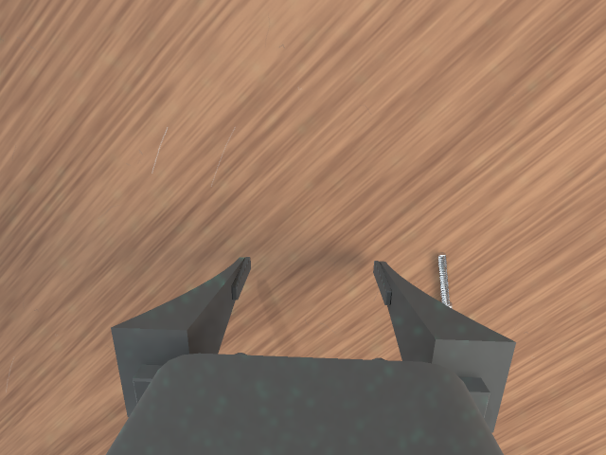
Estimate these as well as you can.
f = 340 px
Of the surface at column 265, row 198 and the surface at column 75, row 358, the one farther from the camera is the surface at column 75, row 358.
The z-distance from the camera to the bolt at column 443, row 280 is 6.6 in.
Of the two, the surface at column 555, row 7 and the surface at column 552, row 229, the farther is the surface at column 552, row 229.
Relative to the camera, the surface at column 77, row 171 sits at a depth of 6.3 in.
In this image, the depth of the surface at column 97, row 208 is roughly 6.5 in.
